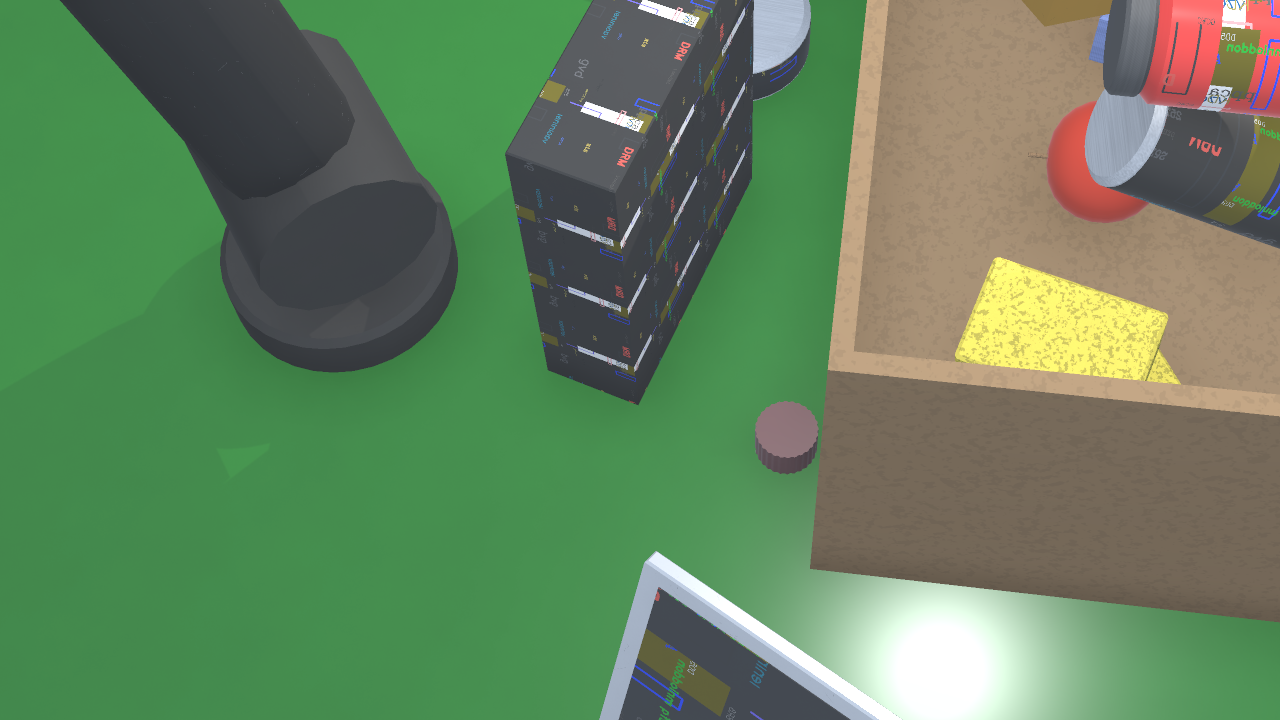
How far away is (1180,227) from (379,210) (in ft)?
1.432

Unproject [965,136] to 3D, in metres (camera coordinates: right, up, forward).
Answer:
(0.184, 0.126, 1.063)

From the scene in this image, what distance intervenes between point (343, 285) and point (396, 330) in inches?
1.98

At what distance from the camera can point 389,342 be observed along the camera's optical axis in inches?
39.31

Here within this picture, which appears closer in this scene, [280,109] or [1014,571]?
[280,109]

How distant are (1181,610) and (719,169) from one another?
321 millimetres

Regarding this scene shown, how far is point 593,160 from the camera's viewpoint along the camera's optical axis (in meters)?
0.820

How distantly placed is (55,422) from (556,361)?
27.2 centimetres

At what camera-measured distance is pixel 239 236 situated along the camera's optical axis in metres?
0.922

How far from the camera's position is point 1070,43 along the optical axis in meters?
1.089

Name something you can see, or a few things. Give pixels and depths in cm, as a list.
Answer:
- cap (786, 437): 96.3 cm
- box (632, 179): 83.1 cm

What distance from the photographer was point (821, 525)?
899 mm

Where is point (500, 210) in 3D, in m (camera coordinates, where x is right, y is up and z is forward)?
(-0.078, 0.084, 1.059)

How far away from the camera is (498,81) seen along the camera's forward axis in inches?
43.29

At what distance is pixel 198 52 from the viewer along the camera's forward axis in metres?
0.787

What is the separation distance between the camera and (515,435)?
99.3 cm

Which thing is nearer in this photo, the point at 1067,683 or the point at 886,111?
the point at 1067,683

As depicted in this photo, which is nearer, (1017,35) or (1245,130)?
(1245,130)
